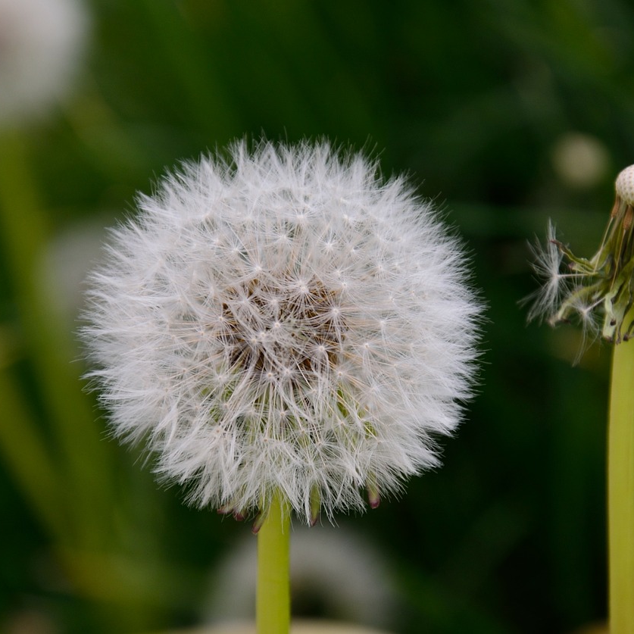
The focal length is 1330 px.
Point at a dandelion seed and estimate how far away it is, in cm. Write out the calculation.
Location: (284, 329)
Edge pixels: (92, 289), (473, 370)
Size in pixels = √((473 - 92)² + (370 - 289)²) = 390 px
Real size ≈ 4.5 cm
Distance from the camera = focal length × real size / size in pixels = 1330 × 4.5 / 390 = 15.3 cm
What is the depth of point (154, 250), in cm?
15.9
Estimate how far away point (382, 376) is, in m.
0.15
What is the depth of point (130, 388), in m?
0.15
